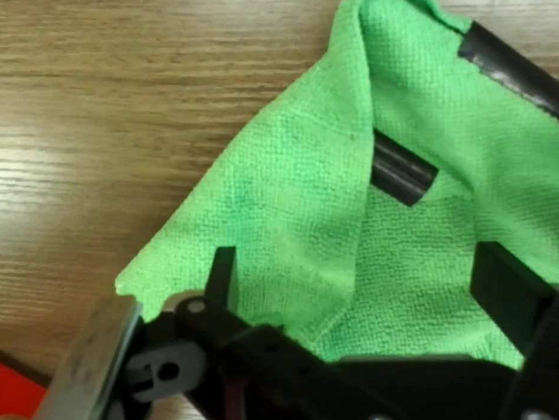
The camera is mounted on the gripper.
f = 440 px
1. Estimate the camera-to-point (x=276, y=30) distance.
184 millimetres
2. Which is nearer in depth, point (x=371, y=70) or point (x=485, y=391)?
point (x=485, y=391)
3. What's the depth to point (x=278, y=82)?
188 millimetres
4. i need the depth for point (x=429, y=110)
174 millimetres
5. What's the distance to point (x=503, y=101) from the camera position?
172 millimetres
